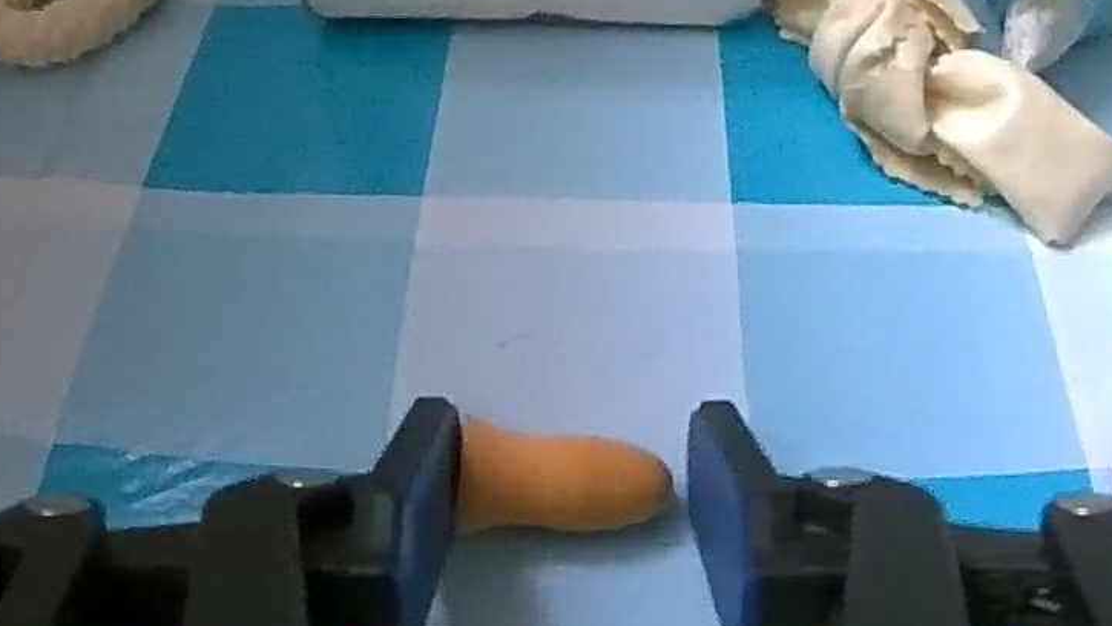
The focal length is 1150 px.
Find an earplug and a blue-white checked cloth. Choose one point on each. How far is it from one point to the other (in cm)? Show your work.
Earplug: at (517, 479), depth ≈ 15.5 cm
Blue-white checked cloth: at (194, 258), depth ≈ 20.4 cm
Offset across the image ≈ 6.8 cm
Depth offset = 20.4 - 15.5 = 4.9 cm
Distance = √(offset across the image² + depth offset²) = √(6.8² + 4.9²) = 8.4 cm
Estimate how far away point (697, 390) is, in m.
0.185
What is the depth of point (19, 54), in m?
0.235
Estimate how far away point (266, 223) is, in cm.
21.0
